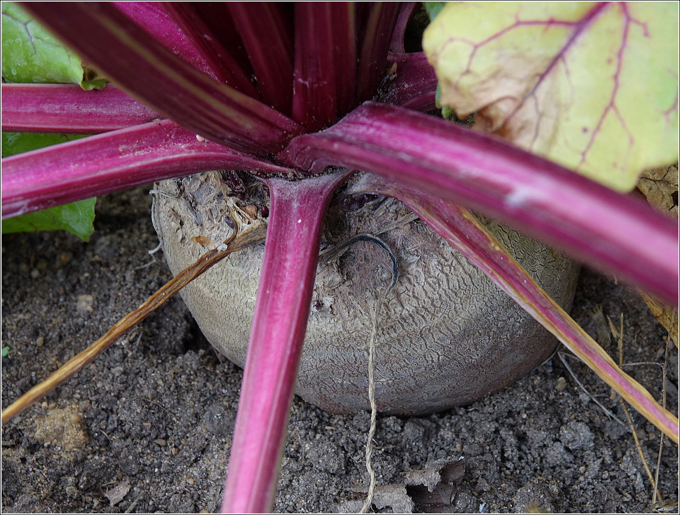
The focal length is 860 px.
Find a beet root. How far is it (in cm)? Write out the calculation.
Pixel: (414, 314)
Opposite edges: (162, 243), (553, 348)
Size in the image = √((553 - 162)² + (348 - 243)²) = 405 px
True size ≈ 9.3 cm
Depth = focal length × true size / size in the image = 860 × 9.3 / 405 = 19.7 cm
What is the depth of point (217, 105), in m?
0.157
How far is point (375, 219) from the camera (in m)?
0.188
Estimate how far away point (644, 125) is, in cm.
14.2
